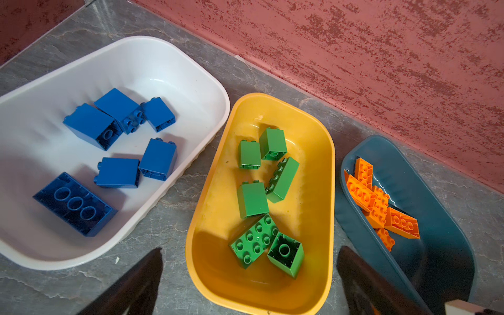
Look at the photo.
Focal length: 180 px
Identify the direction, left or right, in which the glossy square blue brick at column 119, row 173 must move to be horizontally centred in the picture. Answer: Right.
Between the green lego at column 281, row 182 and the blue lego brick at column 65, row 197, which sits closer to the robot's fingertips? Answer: The green lego.
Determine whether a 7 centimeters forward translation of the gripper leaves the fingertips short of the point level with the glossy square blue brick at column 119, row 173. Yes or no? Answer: Yes.
